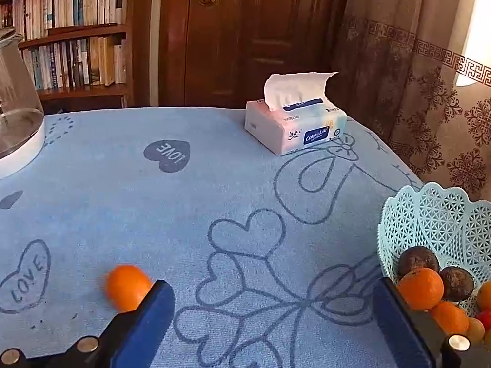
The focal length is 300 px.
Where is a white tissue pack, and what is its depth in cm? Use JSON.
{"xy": [295, 124], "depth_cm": 38.2}
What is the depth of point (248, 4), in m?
1.088
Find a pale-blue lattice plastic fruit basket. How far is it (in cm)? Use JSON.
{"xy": [461, 221], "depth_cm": 29.7}
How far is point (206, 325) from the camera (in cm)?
20.5
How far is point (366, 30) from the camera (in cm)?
88.8
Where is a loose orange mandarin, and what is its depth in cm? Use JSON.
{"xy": [126, 288], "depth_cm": 18.5}
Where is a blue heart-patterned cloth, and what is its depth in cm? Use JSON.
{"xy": [106, 197], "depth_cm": 28.6}
